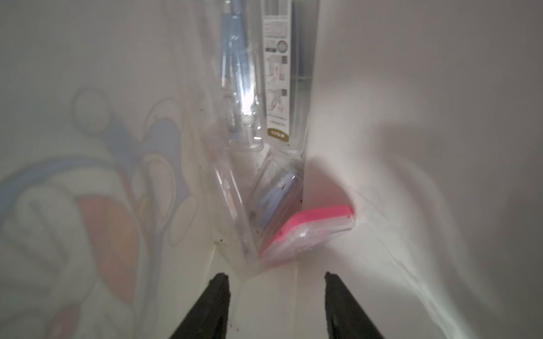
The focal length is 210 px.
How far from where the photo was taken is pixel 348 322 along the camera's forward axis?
0.067m

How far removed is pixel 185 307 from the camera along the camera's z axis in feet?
0.771

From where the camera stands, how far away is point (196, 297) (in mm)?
253

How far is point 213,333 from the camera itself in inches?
3.04

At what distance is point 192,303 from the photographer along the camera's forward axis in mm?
246
